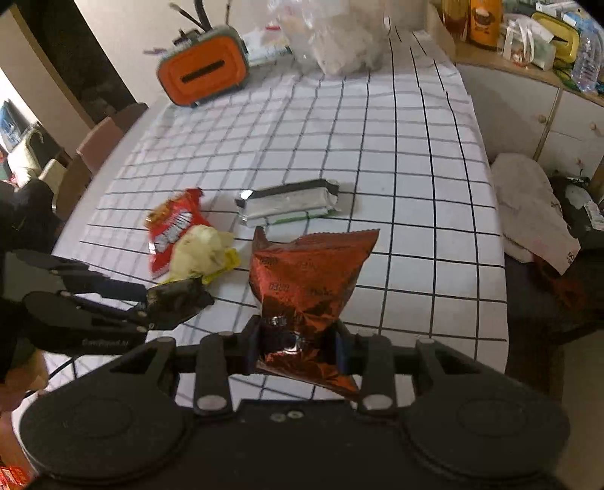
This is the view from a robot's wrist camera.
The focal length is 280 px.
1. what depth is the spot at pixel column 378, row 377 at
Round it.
~0.07 metres
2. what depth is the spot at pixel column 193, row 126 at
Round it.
~0.50 metres
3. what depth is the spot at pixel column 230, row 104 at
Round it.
~0.51 metres
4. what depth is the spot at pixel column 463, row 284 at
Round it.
~0.24 metres
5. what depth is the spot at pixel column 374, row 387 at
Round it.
~0.06 metres
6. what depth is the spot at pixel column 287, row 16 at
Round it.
~0.37 metres
